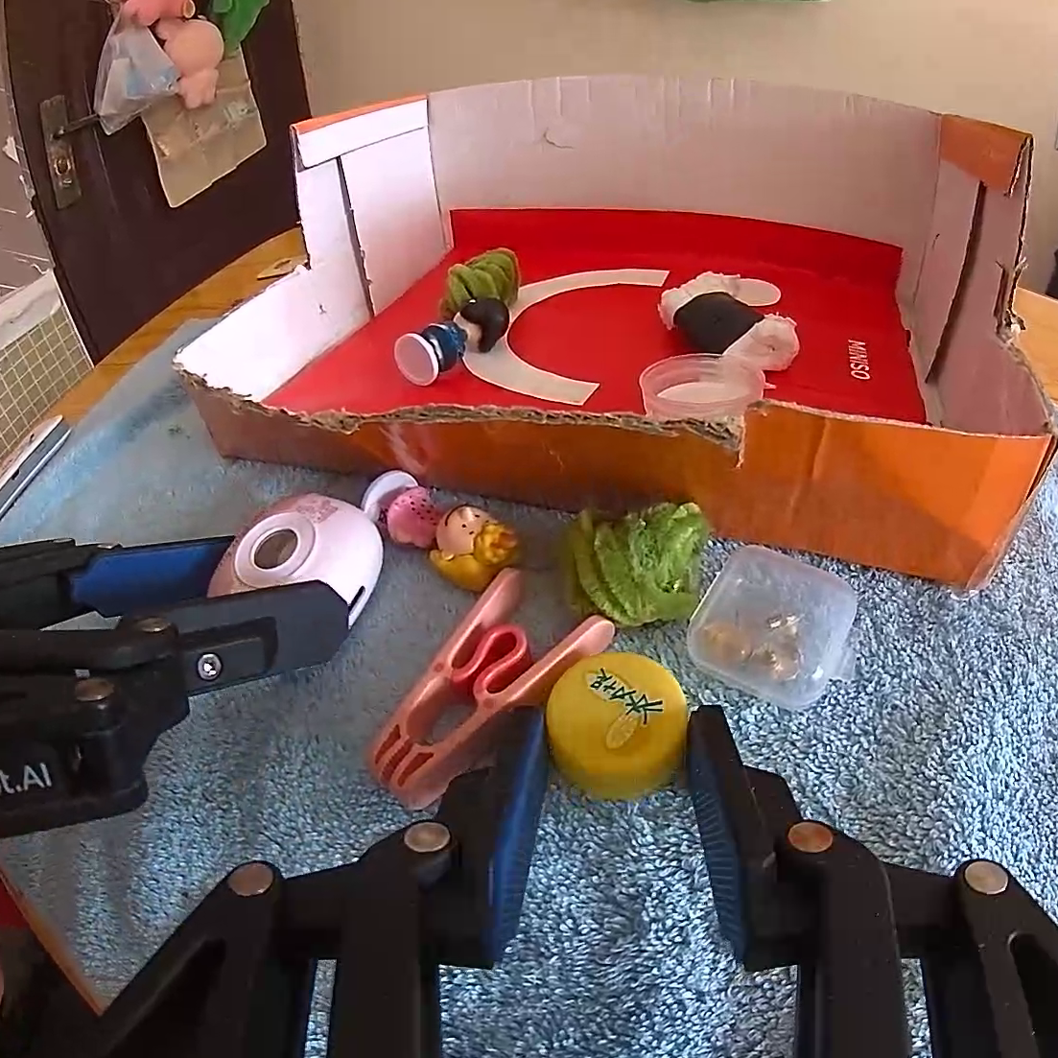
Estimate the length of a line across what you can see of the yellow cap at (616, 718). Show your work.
Physical size ≈ 3.1 cm
Opposite edges: (616, 652), (616, 798)
Apparent size = 798 - 652 = 146 px
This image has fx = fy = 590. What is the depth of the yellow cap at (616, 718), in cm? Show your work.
Distance = focal length × physical size / apparent size = 590 × 3.1 / 146 = 12.5 cm
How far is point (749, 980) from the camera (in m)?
0.091
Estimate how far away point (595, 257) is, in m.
0.296
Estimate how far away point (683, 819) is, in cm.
11.4
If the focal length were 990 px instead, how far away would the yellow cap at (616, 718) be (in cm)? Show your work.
Distance = focal length × physical size / apparent size = 990 × 3.1 / 146 = 21.0 cm
